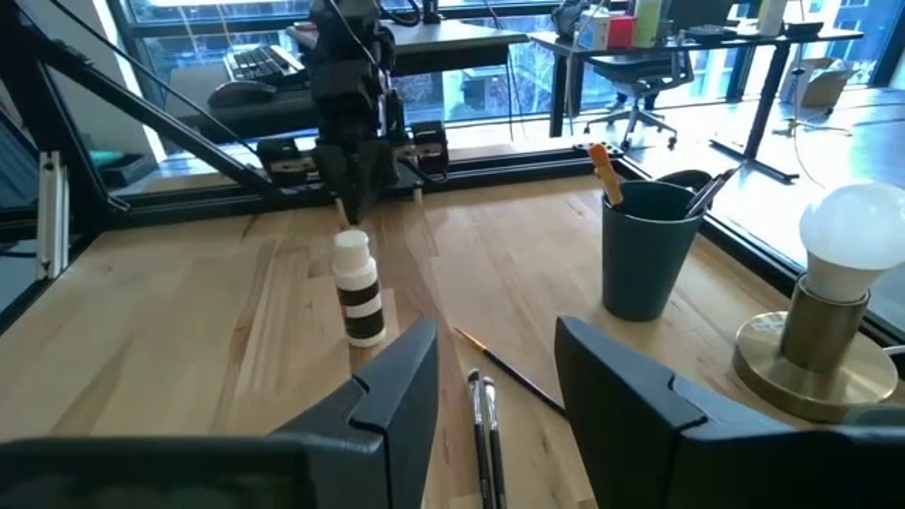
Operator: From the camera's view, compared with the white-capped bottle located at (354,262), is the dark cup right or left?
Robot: Right
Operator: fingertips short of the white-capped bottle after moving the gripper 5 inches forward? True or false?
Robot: True
